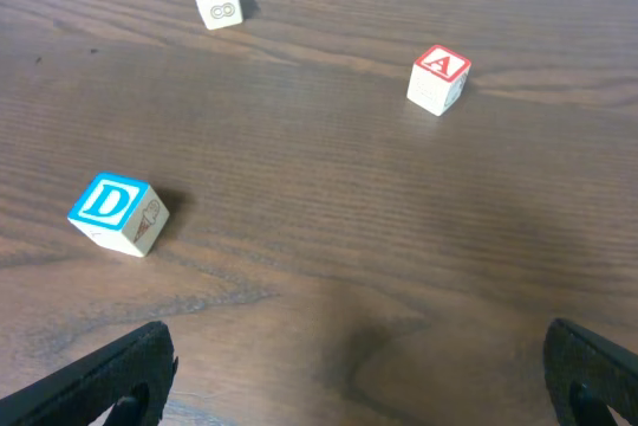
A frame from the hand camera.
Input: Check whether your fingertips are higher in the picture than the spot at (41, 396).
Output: yes
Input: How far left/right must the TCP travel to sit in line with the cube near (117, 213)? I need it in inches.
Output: left: 4.6 inches
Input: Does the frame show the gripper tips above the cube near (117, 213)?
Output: no
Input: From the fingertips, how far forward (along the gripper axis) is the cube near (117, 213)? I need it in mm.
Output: 99 millimeters
